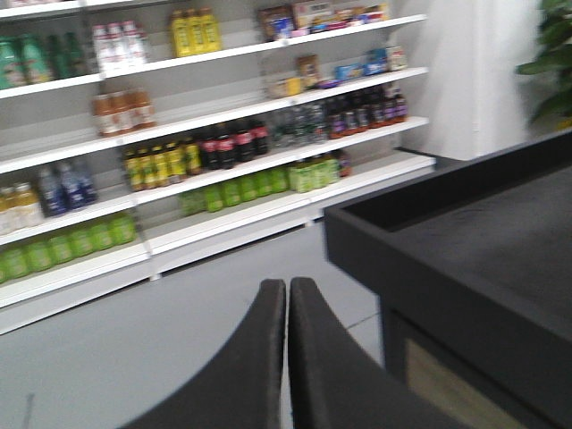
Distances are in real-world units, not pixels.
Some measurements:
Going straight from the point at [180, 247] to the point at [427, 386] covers 5 ft.
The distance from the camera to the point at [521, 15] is 8 ft.
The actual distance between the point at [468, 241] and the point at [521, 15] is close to 7 ft.
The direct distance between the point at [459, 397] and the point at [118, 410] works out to 4 ft.
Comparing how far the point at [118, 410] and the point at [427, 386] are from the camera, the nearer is the point at [427, 386].
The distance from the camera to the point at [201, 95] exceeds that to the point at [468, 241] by 6 ft.
